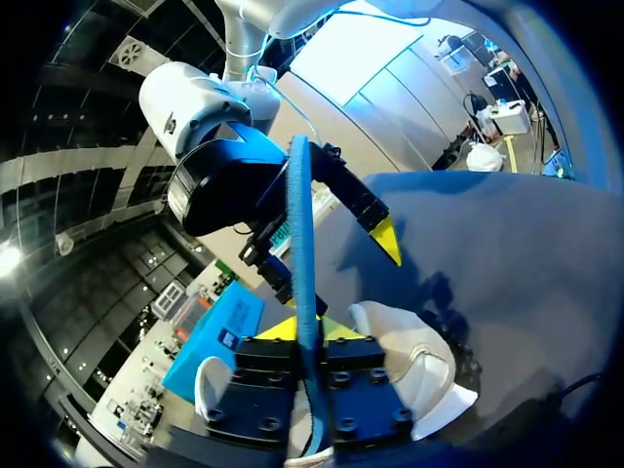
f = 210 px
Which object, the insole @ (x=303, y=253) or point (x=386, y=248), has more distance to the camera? point (x=386, y=248)
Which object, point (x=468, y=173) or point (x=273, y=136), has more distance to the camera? point (x=273, y=136)
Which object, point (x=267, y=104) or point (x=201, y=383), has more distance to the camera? point (x=267, y=104)
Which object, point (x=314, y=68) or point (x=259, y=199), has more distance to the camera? point (x=314, y=68)
